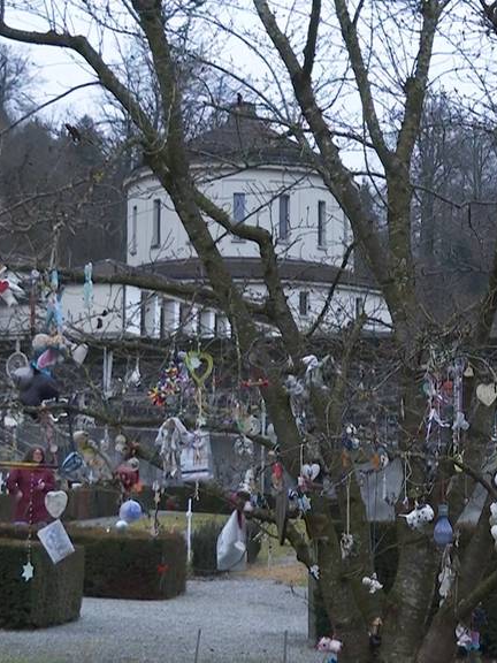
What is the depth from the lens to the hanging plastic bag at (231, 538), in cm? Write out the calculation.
Edge pixels: (233, 511), (233, 571)
True size across the view ≈ 35.1 cm
Apparent size = 571 - 511 = 60 px
Focal length ≈ 1100 px
Depth = focal length × true size / apparent size = 1100 × 35.1 / 60 = 643.5 cm
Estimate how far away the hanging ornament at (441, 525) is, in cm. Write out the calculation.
Edge pixels: (443, 504), (443, 546)
True size across the view ≈ 22.1 cm
Apparent size = 546 - 504 = 42 px
Depth = focal length × true size / apparent size = 1100 × 22.1 / 42 = 578.8 cm
